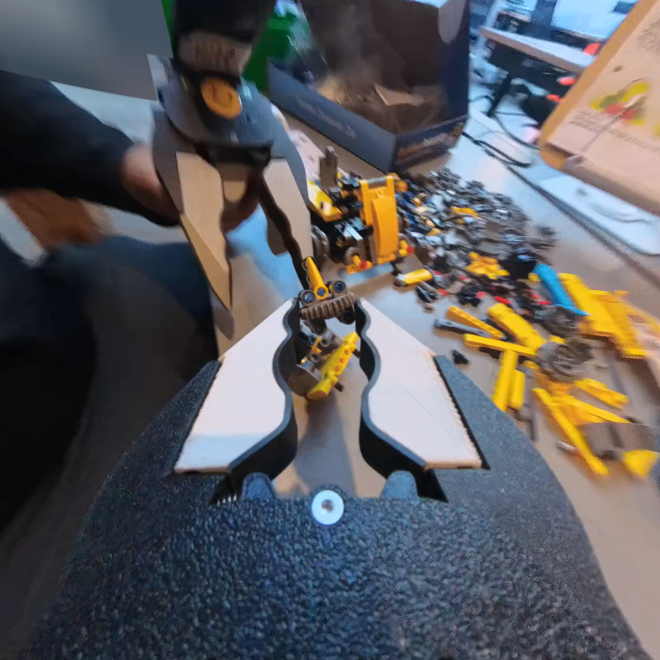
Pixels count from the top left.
Input: Determine whether the surface at x=508, y=120 or the surface at x=615, y=323 is closer to the camera.
Output: the surface at x=615, y=323
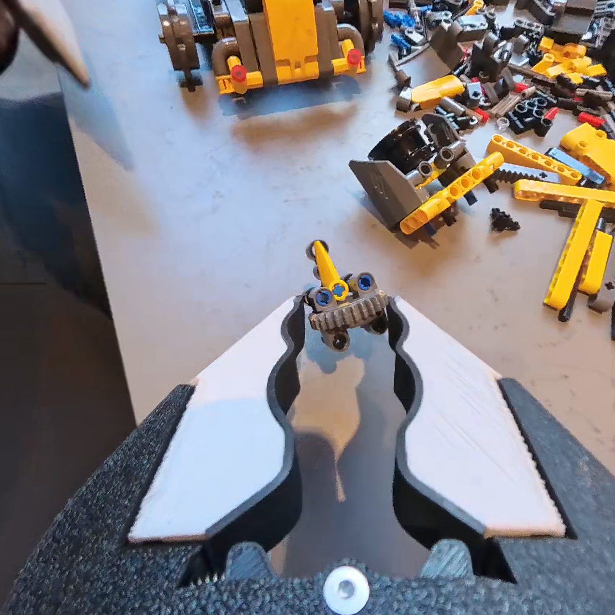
Input: Determine whether the surface at x=416, y=558 or the surface at x=335, y=225 is closer to the camera.
Output: the surface at x=416, y=558
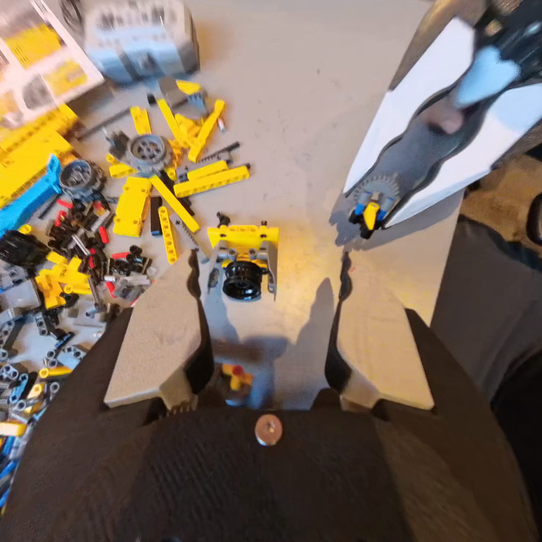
Input: Determine whether the surface at x=428, y=123 or the surface at x=192, y=340 is closer to the camera.
Output: the surface at x=192, y=340
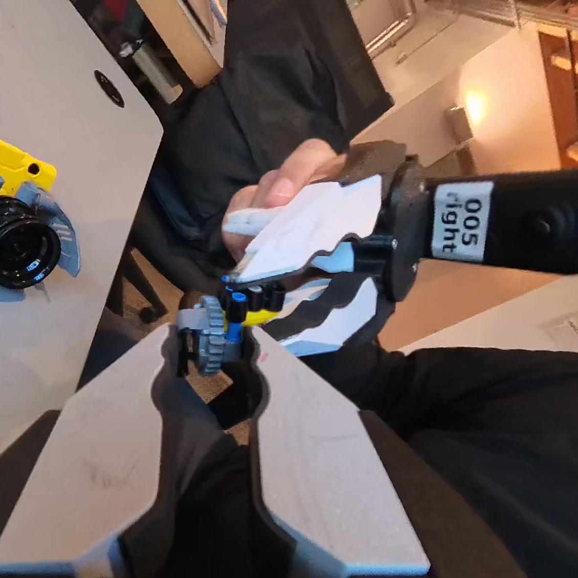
Input: Determine whether the surface at x=518, y=576 or the surface at x=482, y=120 is closer to the camera.
Output: the surface at x=518, y=576
